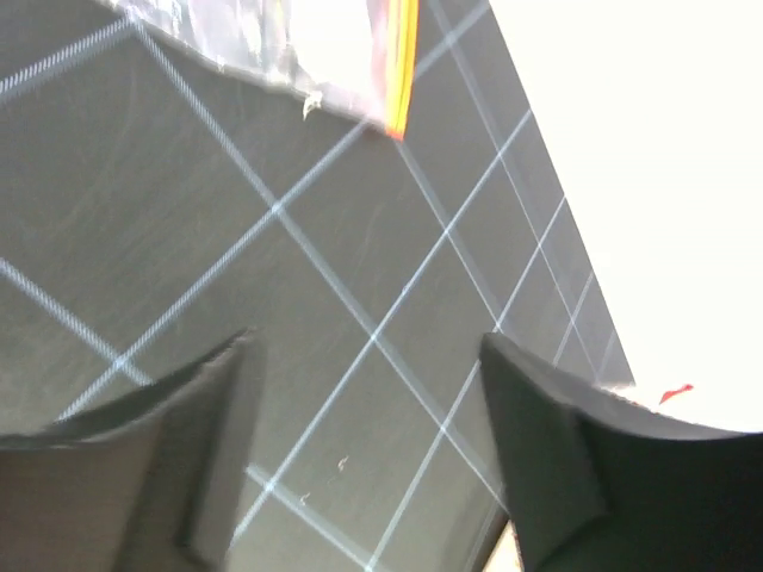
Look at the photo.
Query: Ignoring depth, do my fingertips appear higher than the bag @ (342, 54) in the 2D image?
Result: No
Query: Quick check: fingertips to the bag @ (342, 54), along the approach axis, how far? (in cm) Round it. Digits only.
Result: 20
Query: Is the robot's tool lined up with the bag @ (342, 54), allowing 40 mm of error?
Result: Yes
